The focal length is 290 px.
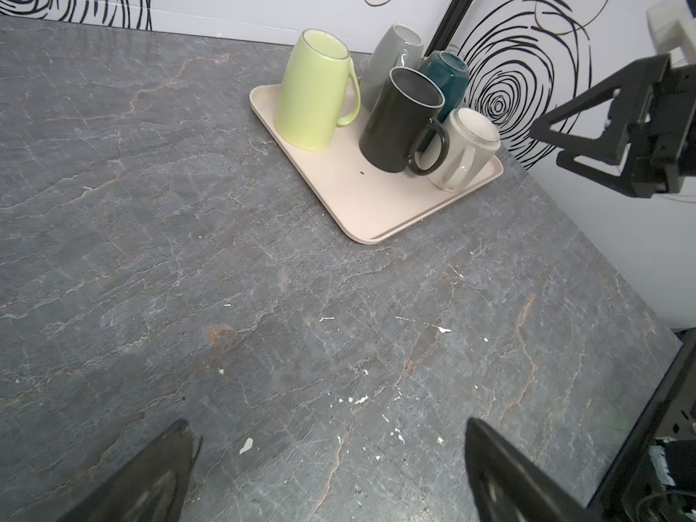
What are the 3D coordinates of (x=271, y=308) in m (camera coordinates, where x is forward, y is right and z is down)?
(0.265, -0.071, 0.041)

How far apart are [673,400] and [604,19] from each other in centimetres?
56.1

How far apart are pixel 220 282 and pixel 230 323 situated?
3.8cm

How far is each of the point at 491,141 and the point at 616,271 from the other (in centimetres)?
33.6

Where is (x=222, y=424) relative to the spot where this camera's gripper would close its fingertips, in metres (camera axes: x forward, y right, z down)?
(0.113, -0.087, 0.061)

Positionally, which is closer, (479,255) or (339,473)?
(339,473)

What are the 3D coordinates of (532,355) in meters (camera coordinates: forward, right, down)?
(0.357, 0.216, 0.105)

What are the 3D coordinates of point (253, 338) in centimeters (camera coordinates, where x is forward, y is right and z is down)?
(24.6, -8.2, 6.3)

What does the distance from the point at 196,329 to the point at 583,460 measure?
397 mm

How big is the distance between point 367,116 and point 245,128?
0.696ft

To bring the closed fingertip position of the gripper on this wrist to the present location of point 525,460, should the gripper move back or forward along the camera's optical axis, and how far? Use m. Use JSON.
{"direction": "back", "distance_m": 0.018}

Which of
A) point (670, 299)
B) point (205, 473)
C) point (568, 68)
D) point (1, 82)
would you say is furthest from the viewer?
point (568, 68)

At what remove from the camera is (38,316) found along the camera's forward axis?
196mm

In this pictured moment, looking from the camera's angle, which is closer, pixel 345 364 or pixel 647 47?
pixel 345 364

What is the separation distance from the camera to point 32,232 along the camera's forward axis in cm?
22.1

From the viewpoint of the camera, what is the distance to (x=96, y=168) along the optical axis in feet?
0.879

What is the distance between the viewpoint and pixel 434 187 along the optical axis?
457 mm

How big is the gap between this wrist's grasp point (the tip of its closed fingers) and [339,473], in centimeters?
16.2

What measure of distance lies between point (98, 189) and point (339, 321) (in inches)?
10.04

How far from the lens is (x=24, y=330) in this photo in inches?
7.46

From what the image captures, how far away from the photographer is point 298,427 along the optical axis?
22.6 centimetres

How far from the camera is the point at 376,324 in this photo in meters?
0.298

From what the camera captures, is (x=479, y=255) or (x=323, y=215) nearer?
(x=323, y=215)

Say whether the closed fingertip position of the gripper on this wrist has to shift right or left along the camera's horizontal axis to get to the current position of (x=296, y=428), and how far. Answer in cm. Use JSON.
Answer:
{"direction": "left", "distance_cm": 3.5}

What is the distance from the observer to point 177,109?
34.5 centimetres

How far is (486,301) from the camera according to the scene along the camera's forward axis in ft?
1.232

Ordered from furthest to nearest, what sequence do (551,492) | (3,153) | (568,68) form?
(568,68) > (3,153) > (551,492)
